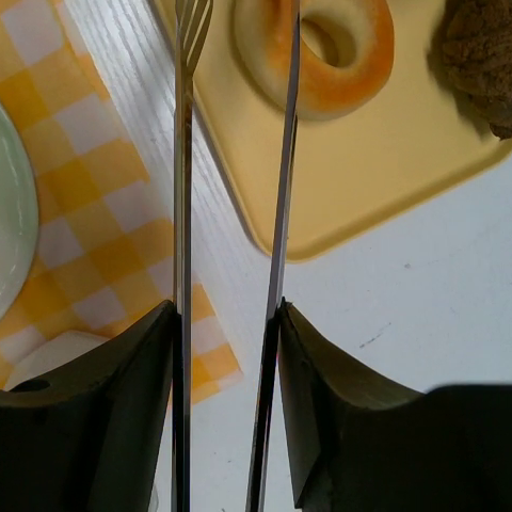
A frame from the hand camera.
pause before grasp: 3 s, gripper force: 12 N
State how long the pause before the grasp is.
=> 3 s
Is the yellow tray at x=373, y=172 leftwards compared to the claw?
=> no
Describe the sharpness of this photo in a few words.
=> Slightly soft and grainy
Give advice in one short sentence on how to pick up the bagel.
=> Grip it gently by its sides so it doesn't get squashed.
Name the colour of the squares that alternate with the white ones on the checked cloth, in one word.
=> Yellow
Estimate the distance between the camera and the bread at x=330, y=48.
=> 9.2 in
